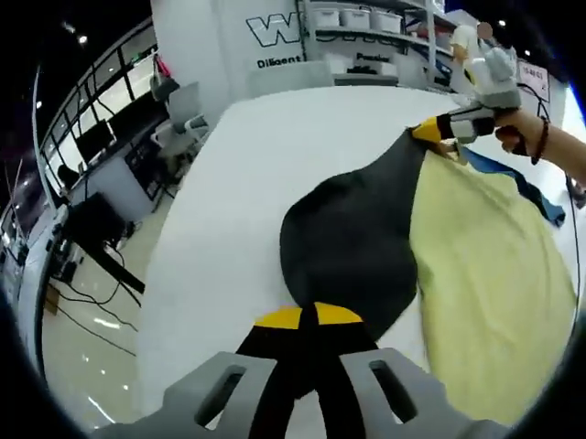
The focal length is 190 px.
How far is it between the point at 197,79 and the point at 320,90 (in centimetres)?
179.8

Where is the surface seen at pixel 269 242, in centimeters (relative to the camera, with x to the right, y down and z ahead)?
(-2.9, 2.5, 20.2)

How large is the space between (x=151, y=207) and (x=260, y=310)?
6.386 ft

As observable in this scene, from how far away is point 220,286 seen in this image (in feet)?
0.567

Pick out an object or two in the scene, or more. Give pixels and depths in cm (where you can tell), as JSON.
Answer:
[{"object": "white table", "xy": [275, 165], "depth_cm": 30.3}, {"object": "pale yellow template", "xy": [490, 274]}, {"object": "black garment", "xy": [352, 238], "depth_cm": 15.5}, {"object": "blue strip", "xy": [526, 183]}]

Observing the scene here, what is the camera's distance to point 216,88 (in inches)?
68.78

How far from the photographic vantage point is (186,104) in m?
1.413

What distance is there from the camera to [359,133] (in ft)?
1.158

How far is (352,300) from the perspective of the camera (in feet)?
0.418

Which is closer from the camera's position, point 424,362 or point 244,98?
point 424,362

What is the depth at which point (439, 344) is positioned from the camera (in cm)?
9.8

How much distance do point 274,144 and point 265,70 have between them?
2.360 feet

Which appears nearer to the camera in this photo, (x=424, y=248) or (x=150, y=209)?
(x=424, y=248)

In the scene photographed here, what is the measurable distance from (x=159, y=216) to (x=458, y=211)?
201.0 centimetres

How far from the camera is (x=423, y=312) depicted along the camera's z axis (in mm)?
124

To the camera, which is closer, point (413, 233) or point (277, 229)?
point (413, 233)

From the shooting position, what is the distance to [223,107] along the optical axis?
196.5 cm

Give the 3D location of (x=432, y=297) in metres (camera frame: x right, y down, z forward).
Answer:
(0.115, 0.067, 0.126)
